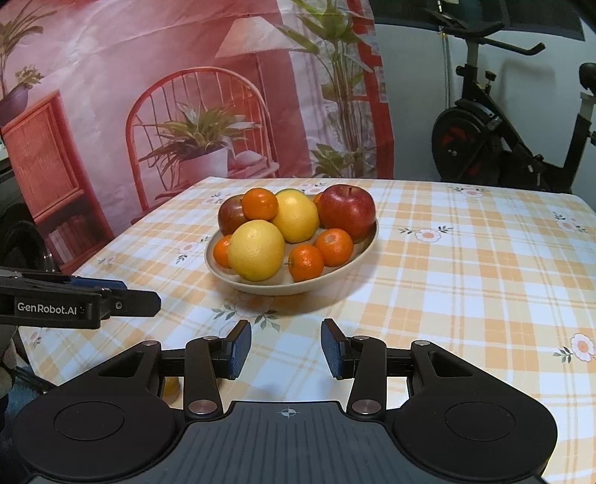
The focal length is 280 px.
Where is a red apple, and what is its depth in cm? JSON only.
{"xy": [346, 207], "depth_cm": 27.1}
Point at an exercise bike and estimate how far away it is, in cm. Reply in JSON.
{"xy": [470, 131], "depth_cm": 94.0}
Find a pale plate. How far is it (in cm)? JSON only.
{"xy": [274, 288], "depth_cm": 23.1}
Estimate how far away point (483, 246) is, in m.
0.250
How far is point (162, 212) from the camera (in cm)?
55.3
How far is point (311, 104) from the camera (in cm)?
76.9
